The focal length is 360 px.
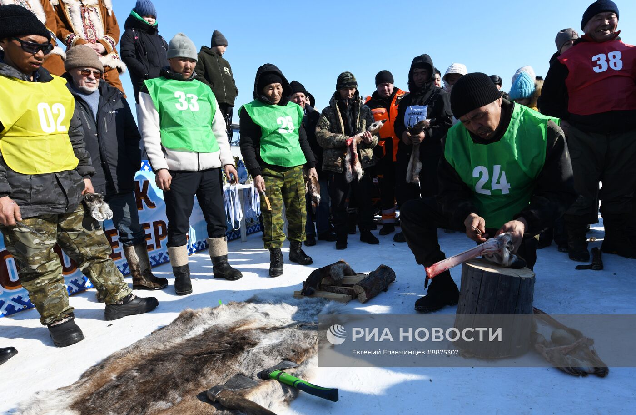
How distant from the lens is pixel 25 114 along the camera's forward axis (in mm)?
2363

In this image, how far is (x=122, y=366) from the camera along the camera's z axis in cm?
206

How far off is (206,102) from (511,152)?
281 centimetres

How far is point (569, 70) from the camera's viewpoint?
12.1 ft

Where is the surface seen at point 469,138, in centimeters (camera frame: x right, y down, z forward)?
(106, -48, 249)

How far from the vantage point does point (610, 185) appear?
375 centimetres

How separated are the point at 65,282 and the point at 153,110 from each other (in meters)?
1.93

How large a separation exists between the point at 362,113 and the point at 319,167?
1022 millimetres

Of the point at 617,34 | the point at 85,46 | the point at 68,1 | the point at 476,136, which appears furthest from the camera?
the point at 68,1

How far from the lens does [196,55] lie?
3.46 meters

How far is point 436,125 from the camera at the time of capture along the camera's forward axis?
4.70 meters

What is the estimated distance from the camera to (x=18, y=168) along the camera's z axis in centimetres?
238

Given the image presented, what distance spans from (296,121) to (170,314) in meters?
2.45

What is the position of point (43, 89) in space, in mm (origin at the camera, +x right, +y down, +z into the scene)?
(-1895, -815, 2461)

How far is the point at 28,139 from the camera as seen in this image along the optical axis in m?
2.40

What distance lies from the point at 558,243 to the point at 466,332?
2.75 meters

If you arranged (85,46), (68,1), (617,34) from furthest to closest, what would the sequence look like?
(68,1) > (617,34) > (85,46)

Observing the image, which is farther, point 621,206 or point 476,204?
point 621,206

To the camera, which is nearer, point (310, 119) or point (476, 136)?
point (476, 136)

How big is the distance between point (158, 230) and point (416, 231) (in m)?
3.24

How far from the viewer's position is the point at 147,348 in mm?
2271

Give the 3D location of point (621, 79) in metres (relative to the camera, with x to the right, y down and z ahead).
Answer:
(2.99, -1.26, 3.52)

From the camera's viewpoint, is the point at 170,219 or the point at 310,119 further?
the point at 310,119
